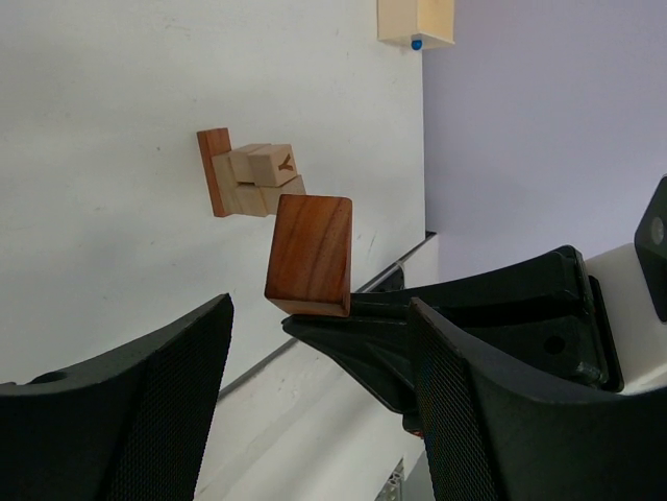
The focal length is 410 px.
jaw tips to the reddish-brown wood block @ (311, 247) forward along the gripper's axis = 2.0 centimetres
